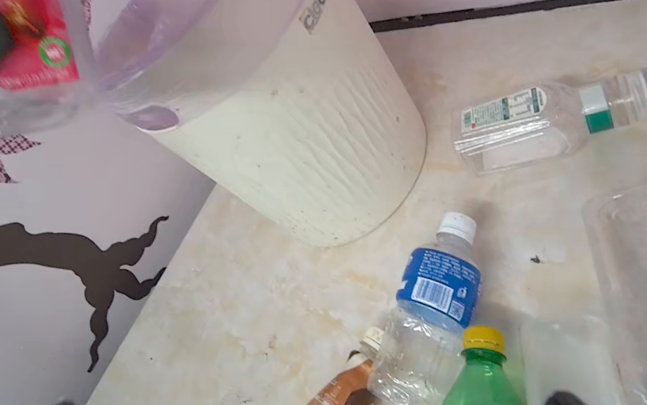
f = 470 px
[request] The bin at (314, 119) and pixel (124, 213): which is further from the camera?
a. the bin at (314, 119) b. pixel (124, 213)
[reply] b
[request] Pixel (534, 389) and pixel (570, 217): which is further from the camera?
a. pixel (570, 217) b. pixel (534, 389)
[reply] a
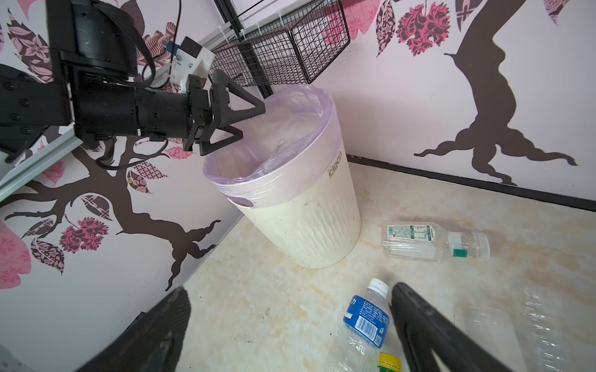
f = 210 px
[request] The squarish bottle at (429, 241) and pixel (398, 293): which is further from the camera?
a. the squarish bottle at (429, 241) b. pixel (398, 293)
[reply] a
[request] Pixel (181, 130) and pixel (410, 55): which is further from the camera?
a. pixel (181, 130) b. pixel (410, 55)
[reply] b
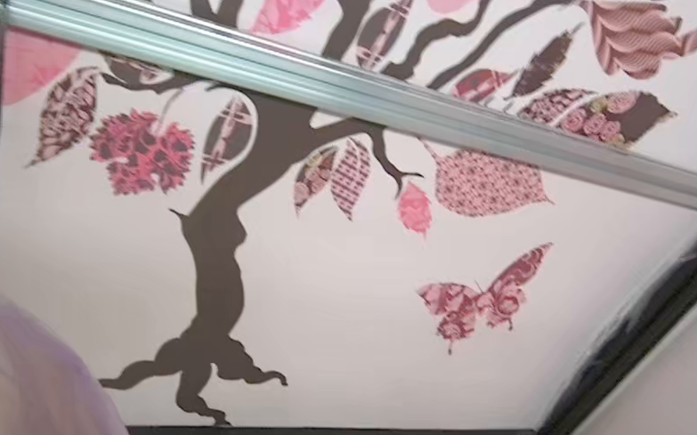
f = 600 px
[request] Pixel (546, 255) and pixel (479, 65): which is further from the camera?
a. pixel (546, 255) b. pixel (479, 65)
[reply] a
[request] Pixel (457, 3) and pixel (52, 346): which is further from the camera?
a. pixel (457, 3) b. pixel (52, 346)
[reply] a
